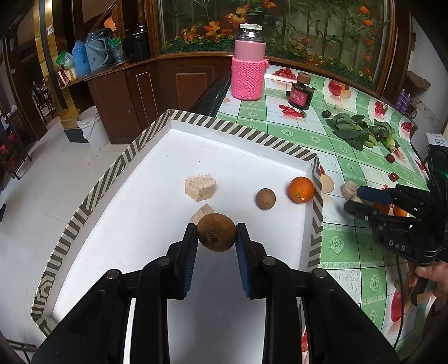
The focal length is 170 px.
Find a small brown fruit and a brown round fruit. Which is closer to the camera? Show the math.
Small brown fruit: pixel (265, 199), depth ≈ 17.5 cm
Brown round fruit: pixel (216, 236), depth ≈ 10.4 cm
Compare the depths: 10.4 < 17.5
Closer to the camera: brown round fruit
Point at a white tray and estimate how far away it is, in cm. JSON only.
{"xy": [146, 140], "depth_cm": 20.3}
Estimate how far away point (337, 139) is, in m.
0.288
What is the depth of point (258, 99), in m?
0.375
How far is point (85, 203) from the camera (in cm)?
13.1
